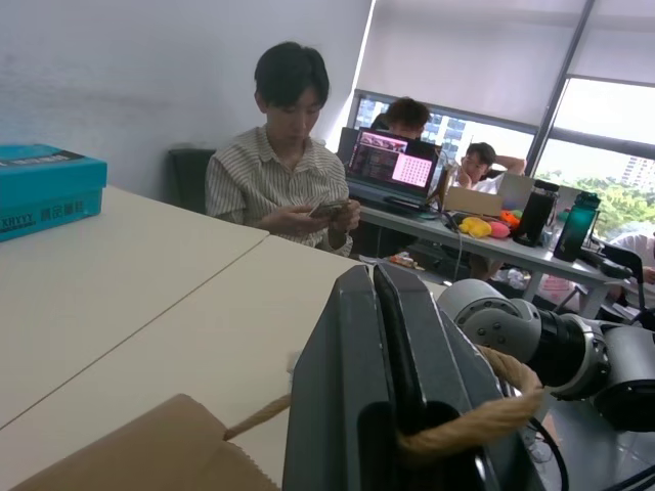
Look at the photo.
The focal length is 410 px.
**How far is the spot at <512, 399> from me, looking through this camera? Reply in plain English.**
About 2.6 inches.

**How much distance lies between the spot at <560, 371> and the spot at <272, 176>, point to point? Reply in plain English.**
Just about 38.9 inches.

**Between the spot at <497, 411> and the spot at <272, 176>, which is nearer the lens? Reply in plain English.**
The spot at <497, 411> is closer to the camera.

**How far back from the lens is the spot at <485, 244>? Reply in plain English.**
Maybe 51.3 inches.

**Along the viewing direction, how far away is the spot at <31, 431>? Reply in plain English.**
I'd estimate 12.1 inches.

**So how far away from us is the spot at <235, 251> in this picture? Reply in plain English.**
Maybe 28.3 inches.

**From where this photo was taken, how far away is the spot at <560, 371>? Reply in plain English.**
13.2 inches from the camera.

